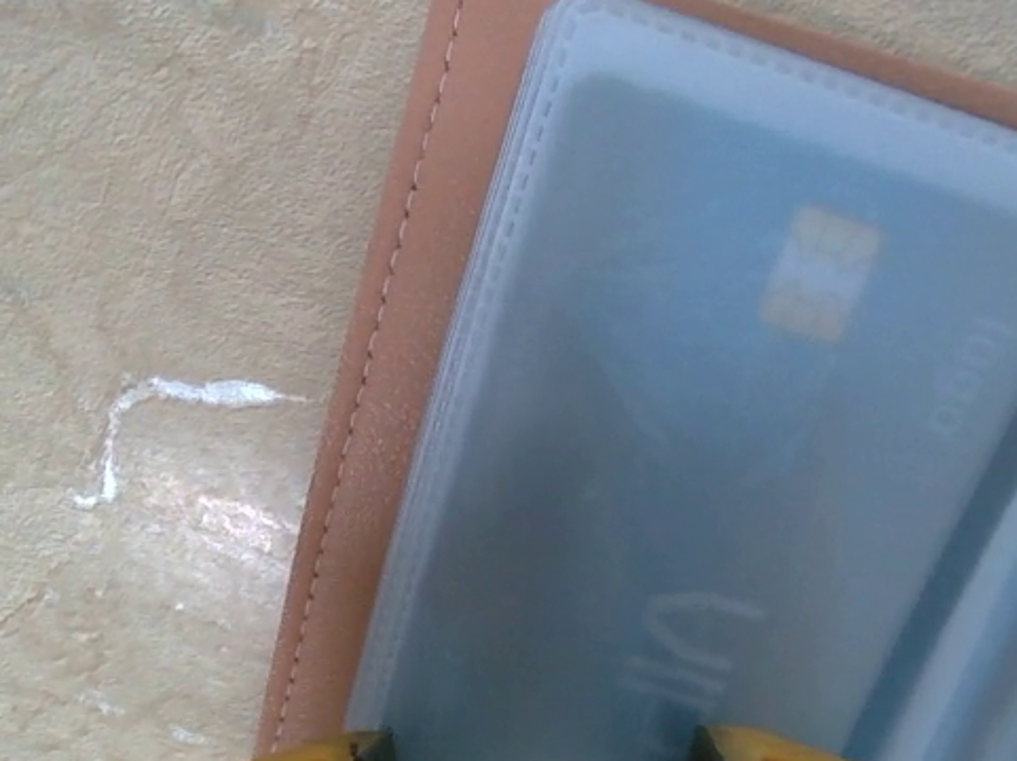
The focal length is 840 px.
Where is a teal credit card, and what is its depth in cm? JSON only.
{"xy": [789, 318], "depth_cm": 8.1}
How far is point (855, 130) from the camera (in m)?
0.077
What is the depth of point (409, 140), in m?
0.089
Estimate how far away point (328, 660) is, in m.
0.104
